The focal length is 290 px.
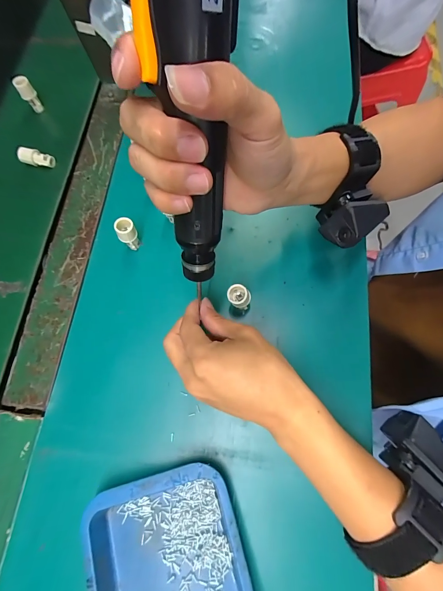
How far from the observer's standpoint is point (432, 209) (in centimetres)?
28.7

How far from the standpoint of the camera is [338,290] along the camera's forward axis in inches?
11.93

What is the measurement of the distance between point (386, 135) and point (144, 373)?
0.304 metres

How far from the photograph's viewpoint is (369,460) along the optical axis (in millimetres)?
202

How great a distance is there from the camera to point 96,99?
0.402 meters

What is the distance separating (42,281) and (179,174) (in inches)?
9.98

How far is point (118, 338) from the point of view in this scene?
0.302 metres

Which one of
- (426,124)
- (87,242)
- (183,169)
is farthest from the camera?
(87,242)

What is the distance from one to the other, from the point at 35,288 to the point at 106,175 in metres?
0.160

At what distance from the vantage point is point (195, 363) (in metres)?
0.209

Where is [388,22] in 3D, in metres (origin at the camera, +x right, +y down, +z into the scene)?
(0.352, -0.575, 0.614)

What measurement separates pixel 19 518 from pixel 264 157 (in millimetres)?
353

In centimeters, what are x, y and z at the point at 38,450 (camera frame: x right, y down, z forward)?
(-17.1, 14.5, 27.2)

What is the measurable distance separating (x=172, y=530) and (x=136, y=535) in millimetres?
30

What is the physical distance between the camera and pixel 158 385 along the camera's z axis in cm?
29.2

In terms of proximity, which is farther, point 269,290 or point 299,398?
point 269,290

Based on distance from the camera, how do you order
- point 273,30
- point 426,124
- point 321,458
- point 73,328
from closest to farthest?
point 321,458
point 426,124
point 73,328
point 273,30

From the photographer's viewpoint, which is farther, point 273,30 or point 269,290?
point 273,30

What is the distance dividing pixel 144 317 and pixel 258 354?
144 mm

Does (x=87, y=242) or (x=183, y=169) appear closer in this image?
(x=183, y=169)

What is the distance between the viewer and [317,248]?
32.0cm

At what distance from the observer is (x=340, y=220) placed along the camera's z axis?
0.228 m

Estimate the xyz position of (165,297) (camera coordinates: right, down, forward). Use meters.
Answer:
(-0.060, 0.002, 0.313)
